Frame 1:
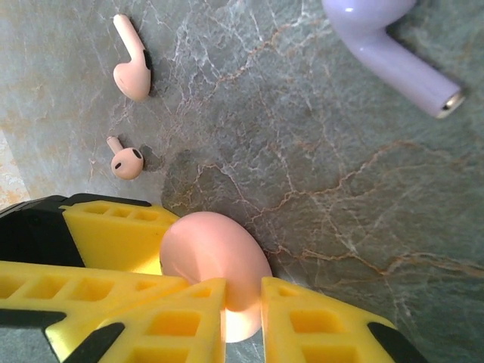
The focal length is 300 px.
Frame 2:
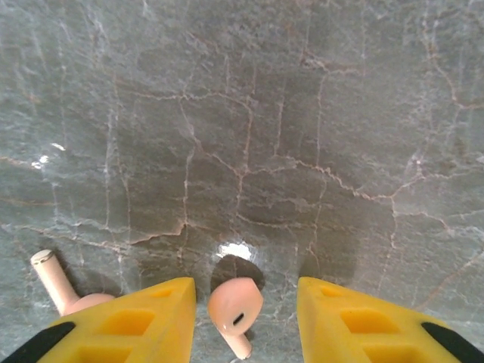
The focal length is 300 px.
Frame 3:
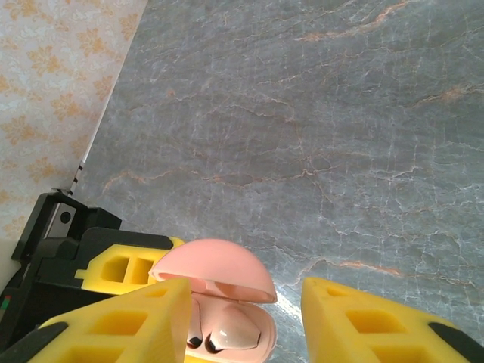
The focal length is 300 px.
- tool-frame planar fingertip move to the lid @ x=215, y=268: Left: 1.0 cm / up: 0.1 cm
